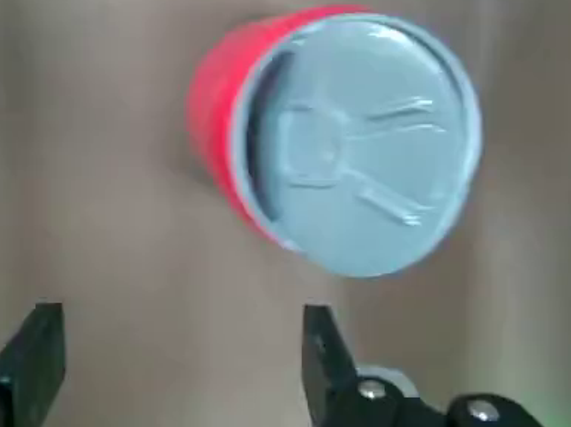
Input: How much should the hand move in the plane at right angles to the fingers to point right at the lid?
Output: right: 10.3 centimetres / up: 2.4 centimetres
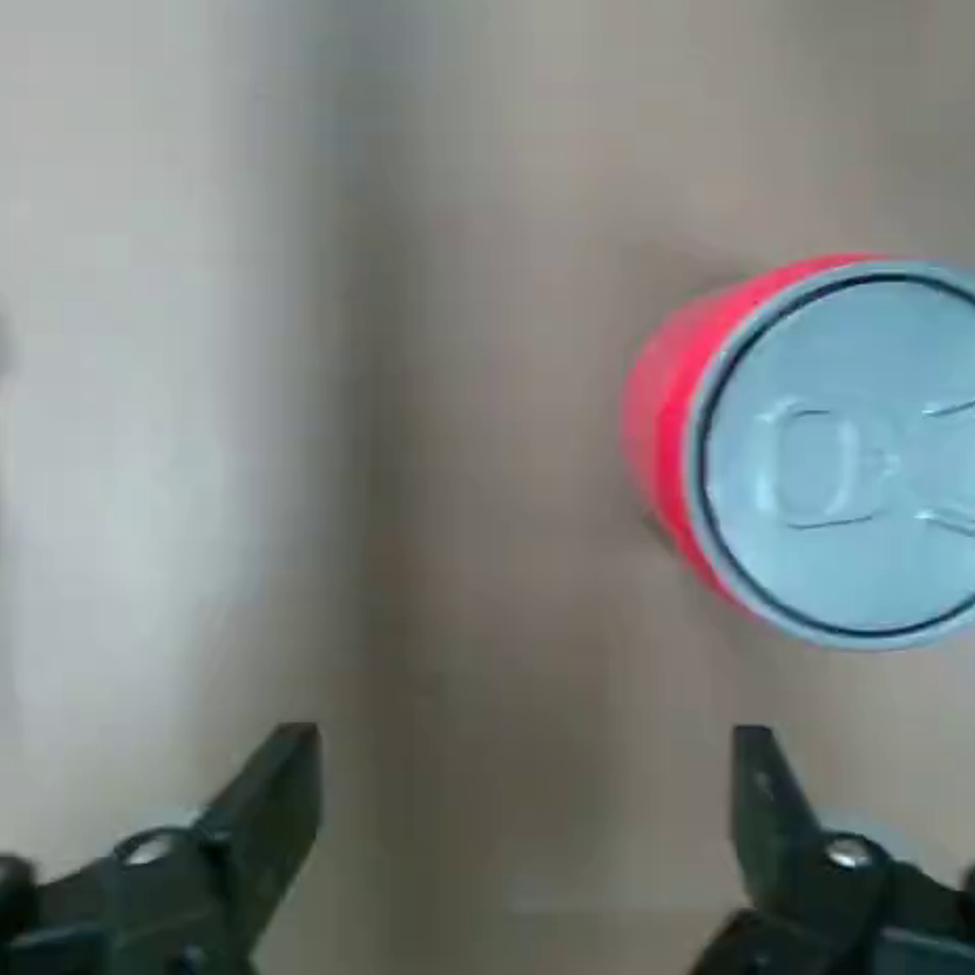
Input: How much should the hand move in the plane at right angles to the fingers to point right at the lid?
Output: right: 13.4 centimetres / up: 3.1 centimetres
